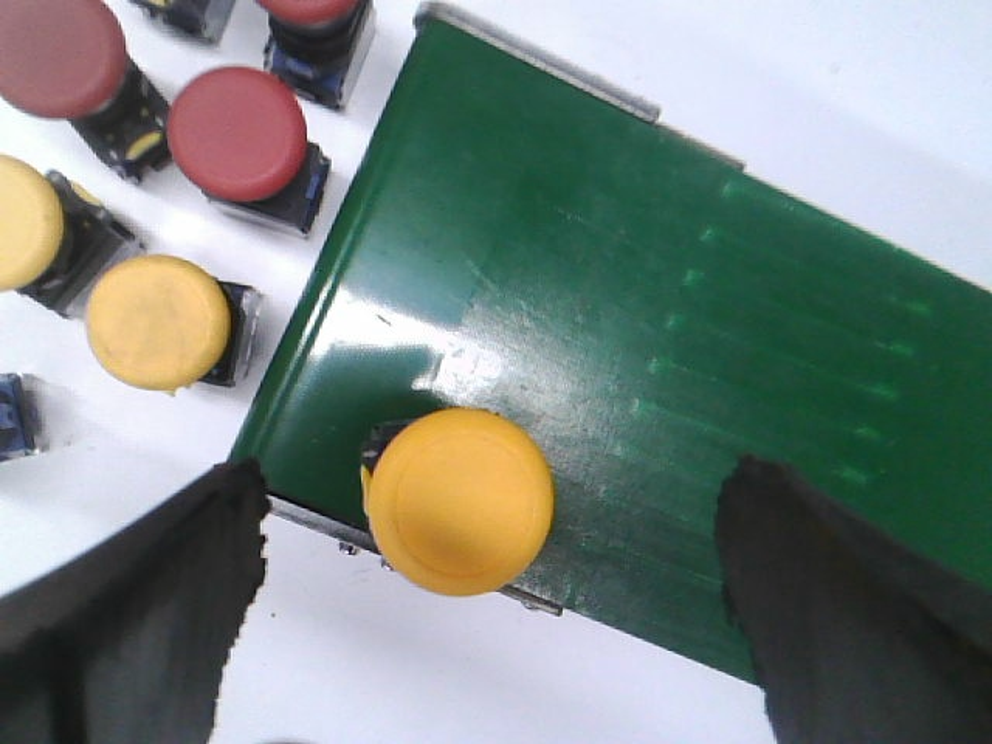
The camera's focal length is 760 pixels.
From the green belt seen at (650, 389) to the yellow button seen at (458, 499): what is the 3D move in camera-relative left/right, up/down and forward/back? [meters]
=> left: 0.057 metres; down: 0.020 metres; back: 0.066 metres
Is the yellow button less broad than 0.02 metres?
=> no
